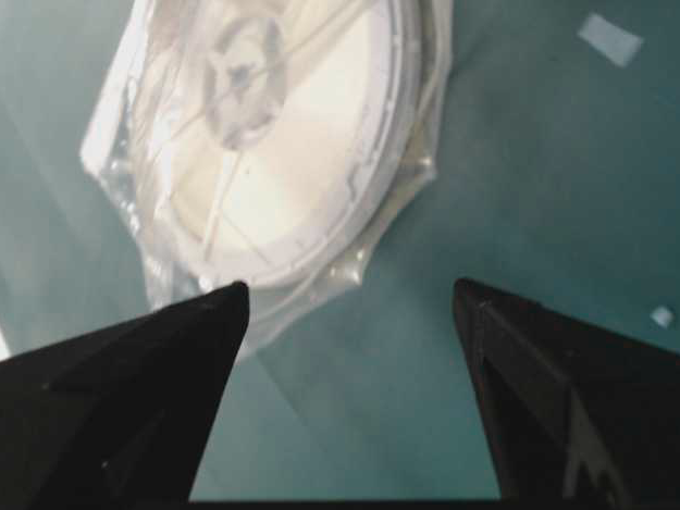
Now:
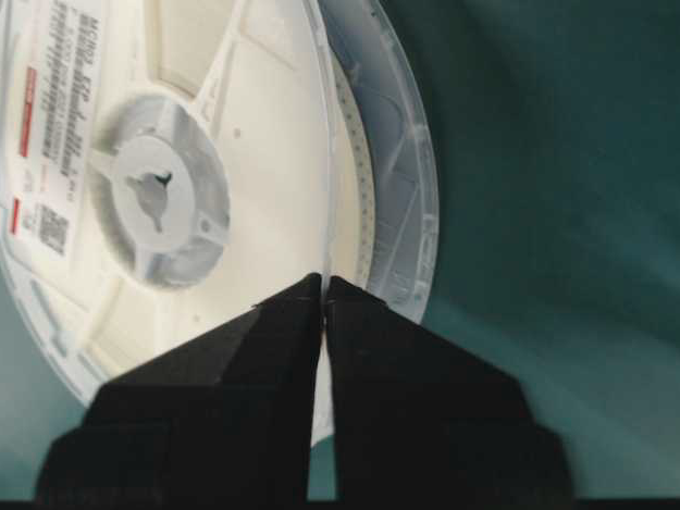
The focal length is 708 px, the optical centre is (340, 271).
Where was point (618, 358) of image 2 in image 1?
out of view
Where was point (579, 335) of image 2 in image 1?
out of view
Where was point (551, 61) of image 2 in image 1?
out of view
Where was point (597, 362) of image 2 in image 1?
out of view
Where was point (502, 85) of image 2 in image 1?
out of view
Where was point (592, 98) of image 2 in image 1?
out of view
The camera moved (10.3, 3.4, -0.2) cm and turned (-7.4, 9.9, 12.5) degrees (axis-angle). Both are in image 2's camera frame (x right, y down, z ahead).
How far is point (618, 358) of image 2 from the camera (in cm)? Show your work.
In image 1: out of view, so can't triangulate
Depth by eye ≈ 15.7 cm
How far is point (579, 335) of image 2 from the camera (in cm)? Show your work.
In image 1: out of view, so can't triangulate
Depth by eye ≈ 16.1 cm
